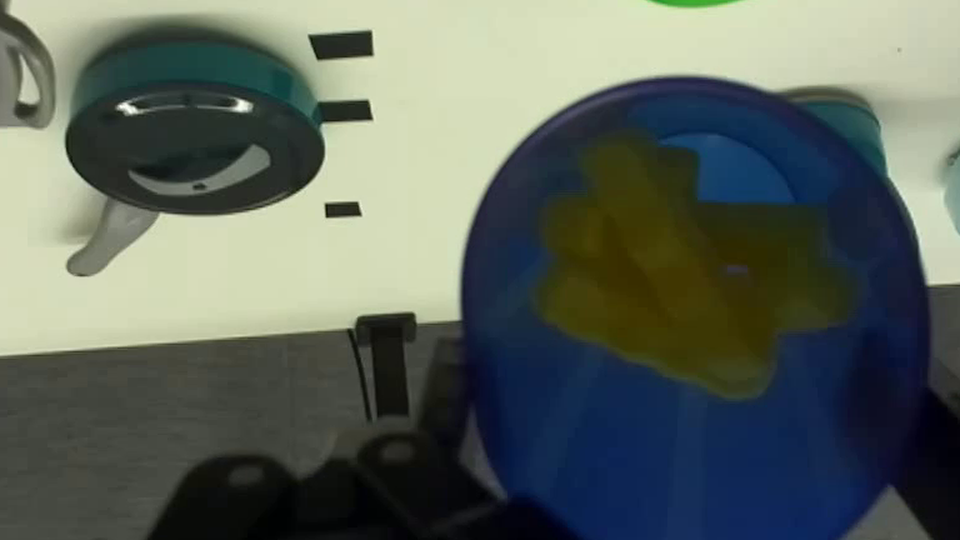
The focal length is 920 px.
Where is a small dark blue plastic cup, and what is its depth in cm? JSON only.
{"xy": [706, 484], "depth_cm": 15.1}
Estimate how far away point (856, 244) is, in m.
0.148
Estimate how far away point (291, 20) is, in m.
0.393
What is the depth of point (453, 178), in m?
0.531
